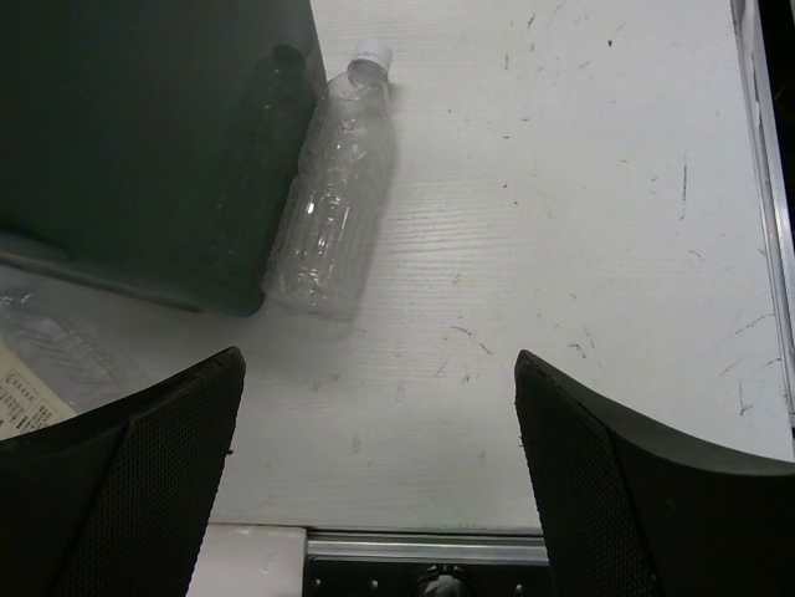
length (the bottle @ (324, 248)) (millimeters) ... 212
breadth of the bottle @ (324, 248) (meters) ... 0.07
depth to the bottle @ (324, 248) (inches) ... 13
